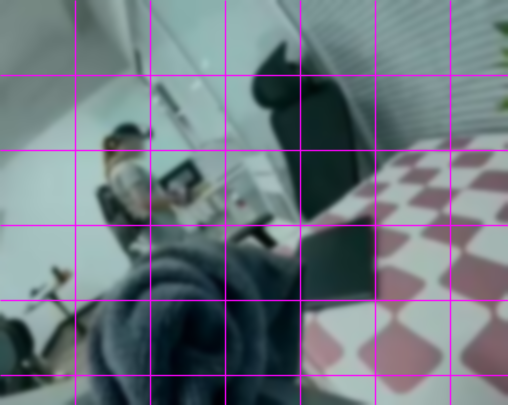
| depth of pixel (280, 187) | 5 ft |
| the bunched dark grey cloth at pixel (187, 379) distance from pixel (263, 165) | 5 ft |
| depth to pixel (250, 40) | 4 ft |
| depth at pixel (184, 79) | 7 ft |
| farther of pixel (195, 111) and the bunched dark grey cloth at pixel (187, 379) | pixel (195, 111) |
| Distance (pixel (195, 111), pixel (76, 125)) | 6 ft |
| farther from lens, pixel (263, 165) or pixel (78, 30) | pixel (78, 30) |
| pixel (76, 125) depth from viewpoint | 10 ft |
